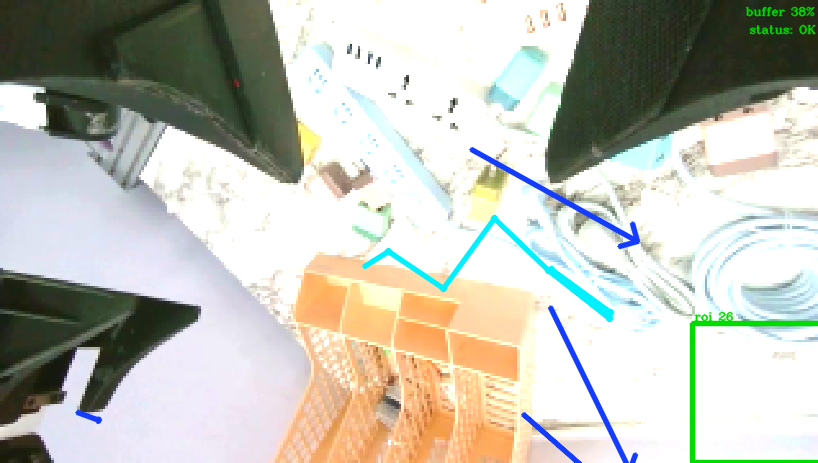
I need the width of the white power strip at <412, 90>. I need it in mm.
54 mm
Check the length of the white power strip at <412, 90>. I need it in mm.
161 mm
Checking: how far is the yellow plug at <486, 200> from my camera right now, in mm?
412 mm
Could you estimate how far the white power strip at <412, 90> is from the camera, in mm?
393 mm
